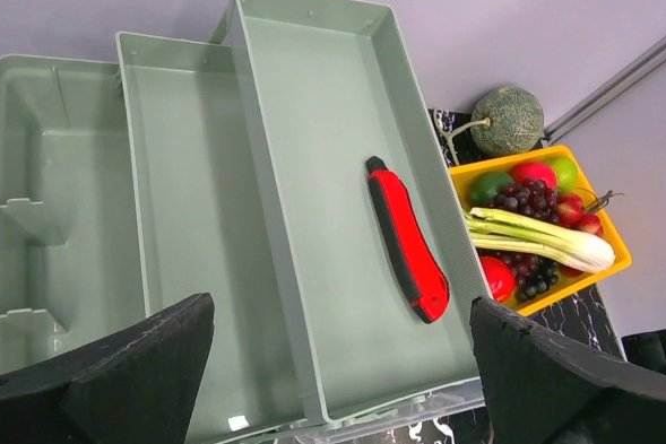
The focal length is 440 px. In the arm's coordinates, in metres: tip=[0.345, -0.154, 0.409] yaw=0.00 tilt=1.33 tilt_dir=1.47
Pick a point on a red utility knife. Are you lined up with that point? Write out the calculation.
Red utility knife: pixel (420, 277)
Going straight down, the gripper lands at: (221, 394)
Gap right in the picture ~ 0.134 m
Gap up in the picture ~ 0.088 m
Picture right, in the arm's axes = (cos(yaw), sin(yaw)) = (cos(0.00), sin(0.00)) = (1.000, 0.000)
Picture up, in the arm's axes = (-sin(yaw), cos(yaw)) = (0.000, 1.000)
Move = gap right * picture right + gap up * picture up = 0.134 * (1.000, 0.000) + 0.088 * (0.000, 1.000) = (0.134, 0.088) m
New position = tip + move = (0.345, -0.154) + (0.134, 0.088) = (0.479, -0.066) m
Distance to move = sqrt(0.134**2 + 0.088**2) = 0.160 m
Lined up (within 0.02 m)? 0.160 >= 0.02, so no
